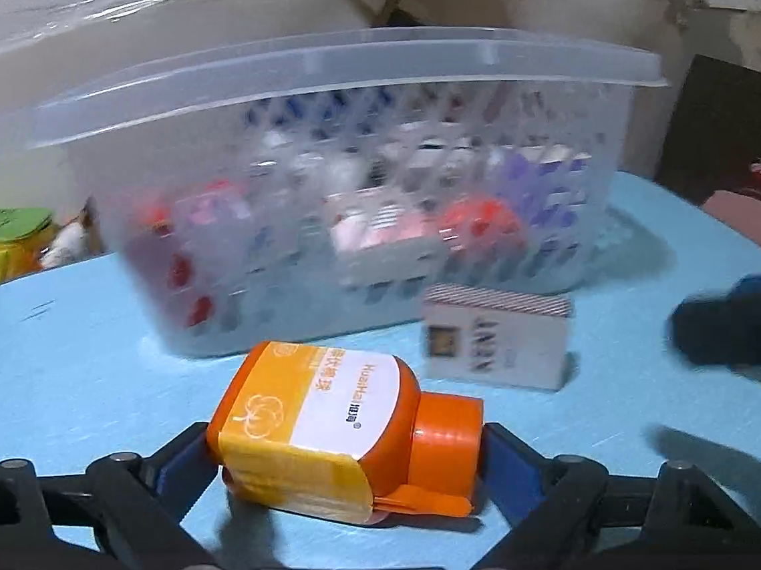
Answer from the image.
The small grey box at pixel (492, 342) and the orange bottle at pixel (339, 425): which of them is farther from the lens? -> The small grey box lies farther out.
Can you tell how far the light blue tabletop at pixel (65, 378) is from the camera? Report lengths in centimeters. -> Estimated at 22 cm.
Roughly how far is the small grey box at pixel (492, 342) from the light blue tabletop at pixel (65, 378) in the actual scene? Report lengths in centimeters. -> Looks like 20 cm.
